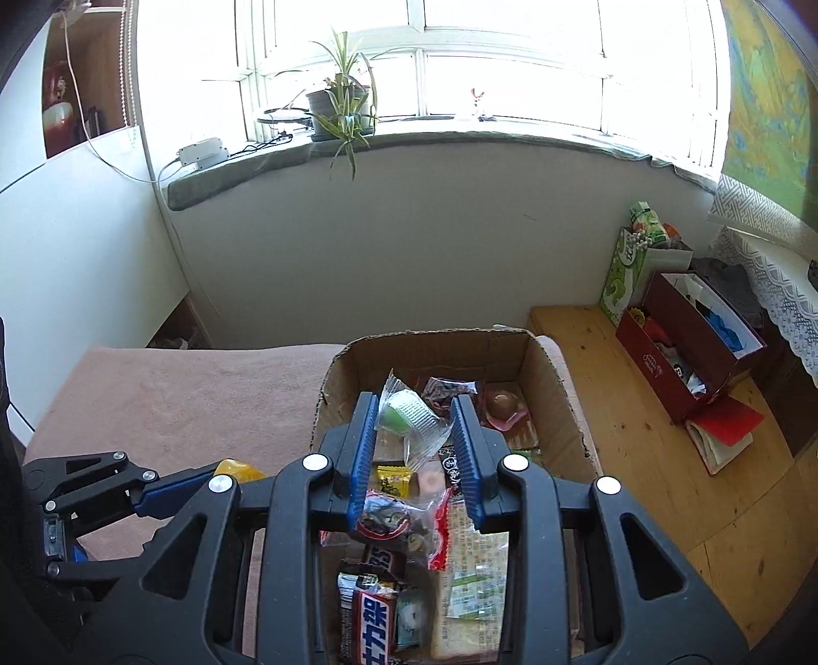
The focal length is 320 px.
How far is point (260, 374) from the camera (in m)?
0.323
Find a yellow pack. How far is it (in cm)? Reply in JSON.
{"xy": [233, 469], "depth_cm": 10.8}
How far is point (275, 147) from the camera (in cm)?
60.0
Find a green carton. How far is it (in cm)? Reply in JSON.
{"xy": [627, 271], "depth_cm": 63.7}
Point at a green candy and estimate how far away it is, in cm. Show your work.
Position in the image: (407, 416)
Opposite edges: (380, 403), (436, 451)
Size in the image = sqrt((436 - 380)^2 + (451 - 403)^2) = 74 px
Real size ≈ 2.8 cm
Depth = focal length * real size / size in the image = 320 * 2.8 / 74 = 12.1 cm
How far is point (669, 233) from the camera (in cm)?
56.2
